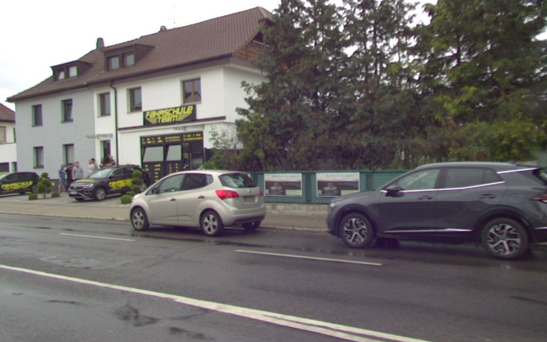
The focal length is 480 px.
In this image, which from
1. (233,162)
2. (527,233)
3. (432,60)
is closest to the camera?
(527,233)

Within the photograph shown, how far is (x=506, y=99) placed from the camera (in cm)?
1281

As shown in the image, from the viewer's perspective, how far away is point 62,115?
31736 millimetres

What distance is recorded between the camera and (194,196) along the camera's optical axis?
1191 centimetres

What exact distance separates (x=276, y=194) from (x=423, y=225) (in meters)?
7.16

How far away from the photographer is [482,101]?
14.2 meters

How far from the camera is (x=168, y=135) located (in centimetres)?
2604

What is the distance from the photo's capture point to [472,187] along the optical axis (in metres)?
8.42

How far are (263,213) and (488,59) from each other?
290 inches

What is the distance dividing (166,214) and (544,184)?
28.2 ft

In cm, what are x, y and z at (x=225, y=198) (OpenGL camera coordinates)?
(-113, -64, -1145)

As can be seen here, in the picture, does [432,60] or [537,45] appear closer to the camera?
[537,45]

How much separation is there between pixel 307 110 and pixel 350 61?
2254mm

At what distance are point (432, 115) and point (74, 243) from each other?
1020cm

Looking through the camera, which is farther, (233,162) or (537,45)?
(233,162)

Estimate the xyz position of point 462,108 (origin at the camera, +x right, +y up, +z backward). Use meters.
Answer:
(5.14, 1.64, -13.15)

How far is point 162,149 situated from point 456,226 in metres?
26.1

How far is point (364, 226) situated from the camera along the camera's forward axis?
31.1 feet

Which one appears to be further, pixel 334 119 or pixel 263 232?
pixel 334 119

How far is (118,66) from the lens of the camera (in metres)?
30.0

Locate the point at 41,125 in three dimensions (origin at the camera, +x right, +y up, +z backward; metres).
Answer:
(-15.77, 3.05, -32.79)

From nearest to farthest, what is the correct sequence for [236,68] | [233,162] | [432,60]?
1. [432,60]
2. [233,162]
3. [236,68]

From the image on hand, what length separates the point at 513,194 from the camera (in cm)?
807
